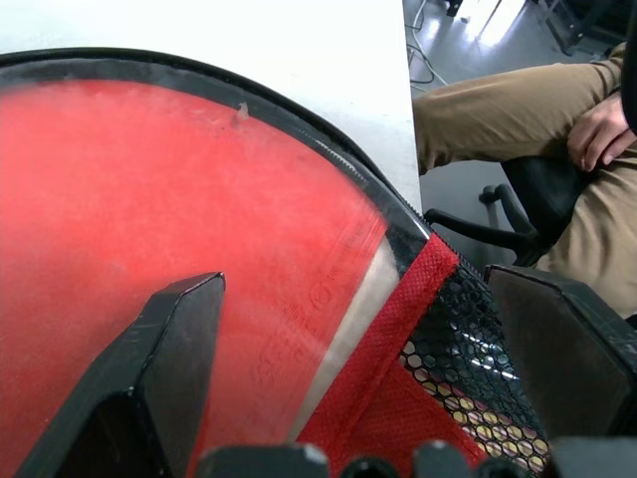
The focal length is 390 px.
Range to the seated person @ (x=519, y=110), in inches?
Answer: 28.2in or so.
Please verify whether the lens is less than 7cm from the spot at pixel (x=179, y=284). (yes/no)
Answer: No.
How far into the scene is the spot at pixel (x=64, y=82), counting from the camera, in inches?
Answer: The spot at pixel (x=64, y=82) sits about 5.5in away.
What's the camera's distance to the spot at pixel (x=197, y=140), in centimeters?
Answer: 13.8cm, roughly.
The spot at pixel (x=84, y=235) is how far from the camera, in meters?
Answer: Roughly 0.116m.
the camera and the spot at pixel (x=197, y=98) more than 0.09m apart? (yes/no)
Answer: Yes.
